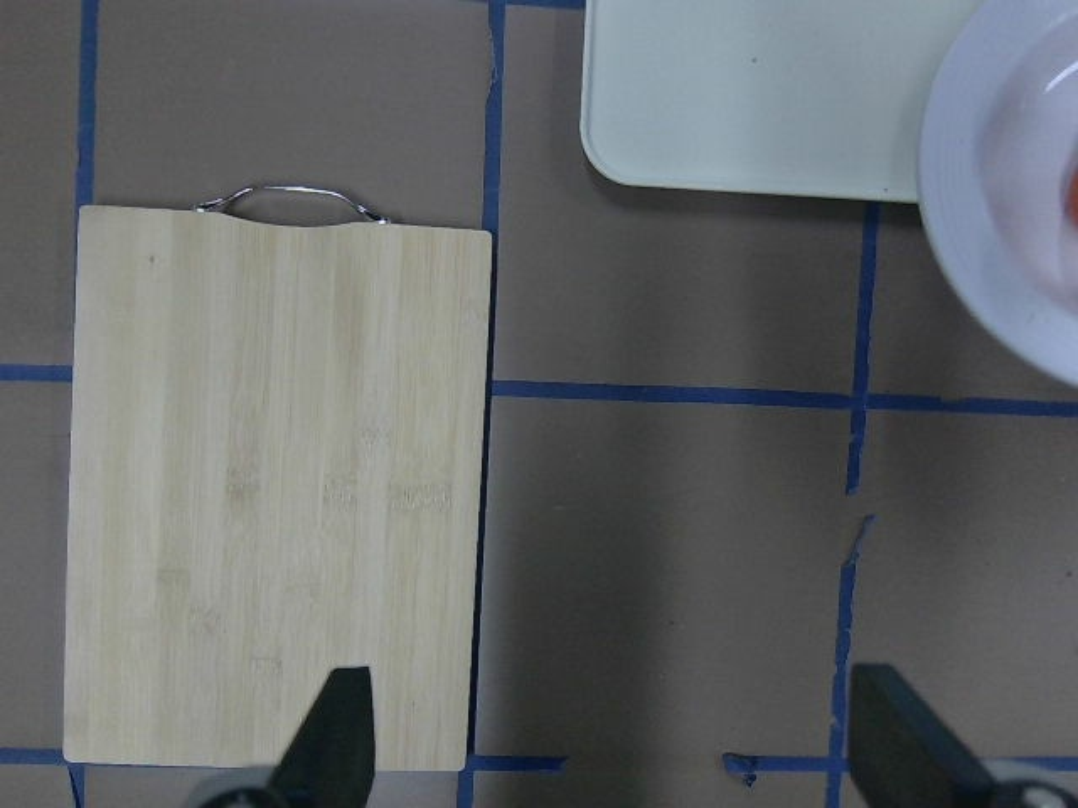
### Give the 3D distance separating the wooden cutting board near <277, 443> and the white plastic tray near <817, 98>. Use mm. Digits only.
393

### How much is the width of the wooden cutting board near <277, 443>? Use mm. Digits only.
242

